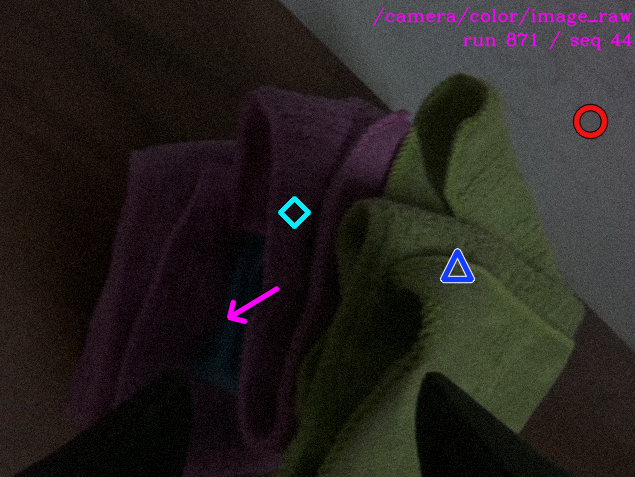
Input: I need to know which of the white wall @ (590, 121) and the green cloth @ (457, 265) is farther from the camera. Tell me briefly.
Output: Probably the white wall.
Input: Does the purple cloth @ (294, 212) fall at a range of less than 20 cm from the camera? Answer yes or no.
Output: Yes
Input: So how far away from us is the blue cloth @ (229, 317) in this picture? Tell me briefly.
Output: It's about 15.5 cm away.
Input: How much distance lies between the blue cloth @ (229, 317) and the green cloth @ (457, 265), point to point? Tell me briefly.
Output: 8.1 cm
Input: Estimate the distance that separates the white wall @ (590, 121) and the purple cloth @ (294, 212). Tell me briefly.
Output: Straight line: 29.1 cm.
